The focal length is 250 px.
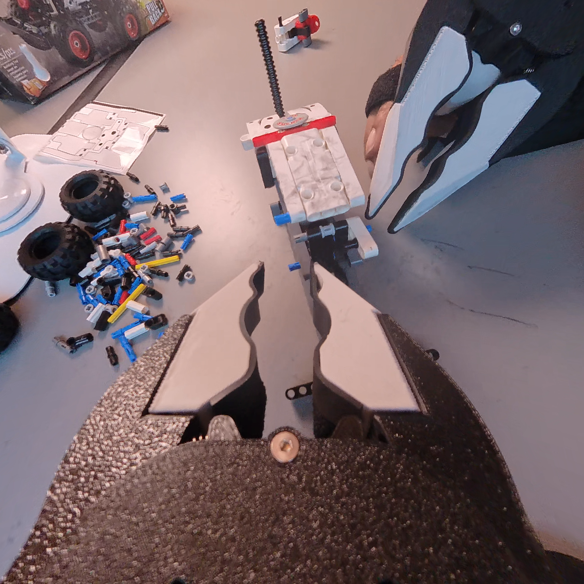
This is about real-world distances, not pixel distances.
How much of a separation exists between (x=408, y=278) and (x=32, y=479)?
303 mm

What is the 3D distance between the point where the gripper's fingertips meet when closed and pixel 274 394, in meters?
0.089

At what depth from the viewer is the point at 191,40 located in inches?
15.07

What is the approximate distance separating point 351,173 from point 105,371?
224 mm

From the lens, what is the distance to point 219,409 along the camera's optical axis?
0.211ft

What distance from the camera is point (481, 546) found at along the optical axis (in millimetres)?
40

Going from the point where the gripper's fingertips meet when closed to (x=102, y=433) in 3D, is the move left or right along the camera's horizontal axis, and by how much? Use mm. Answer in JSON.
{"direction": "left", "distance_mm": 45}

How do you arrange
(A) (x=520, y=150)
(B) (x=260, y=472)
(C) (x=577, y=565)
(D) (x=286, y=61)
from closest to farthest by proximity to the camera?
(B) (x=260, y=472) → (C) (x=577, y=565) → (A) (x=520, y=150) → (D) (x=286, y=61)

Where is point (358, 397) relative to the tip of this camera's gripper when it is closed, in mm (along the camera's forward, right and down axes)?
(-86, 18, 43)

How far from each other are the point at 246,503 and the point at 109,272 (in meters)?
0.238

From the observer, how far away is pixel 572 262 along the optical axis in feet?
0.610

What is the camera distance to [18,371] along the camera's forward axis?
7.76 inches

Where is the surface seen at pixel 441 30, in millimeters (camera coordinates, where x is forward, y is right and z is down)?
(132, 81, -141)

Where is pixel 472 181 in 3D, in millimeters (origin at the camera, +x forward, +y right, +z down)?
(225, 166, -101)

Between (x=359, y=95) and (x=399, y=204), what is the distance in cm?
16.8

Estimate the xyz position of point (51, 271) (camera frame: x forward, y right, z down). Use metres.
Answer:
(0.210, -0.206, -0.018)

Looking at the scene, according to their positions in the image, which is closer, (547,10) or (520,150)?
(547,10)

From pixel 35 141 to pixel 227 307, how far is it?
419mm

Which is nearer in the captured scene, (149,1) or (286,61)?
(286,61)

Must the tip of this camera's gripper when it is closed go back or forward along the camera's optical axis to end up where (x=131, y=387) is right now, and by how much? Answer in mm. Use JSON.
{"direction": "back", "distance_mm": 85}

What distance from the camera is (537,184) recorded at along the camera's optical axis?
0.216m

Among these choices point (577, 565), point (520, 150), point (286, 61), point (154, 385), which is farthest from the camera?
point (286, 61)

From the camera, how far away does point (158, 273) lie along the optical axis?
21.5cm

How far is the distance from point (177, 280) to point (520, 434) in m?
0.267

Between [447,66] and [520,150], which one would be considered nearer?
[447,66]

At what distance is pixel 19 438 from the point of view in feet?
0.578

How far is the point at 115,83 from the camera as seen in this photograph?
0.356 metres
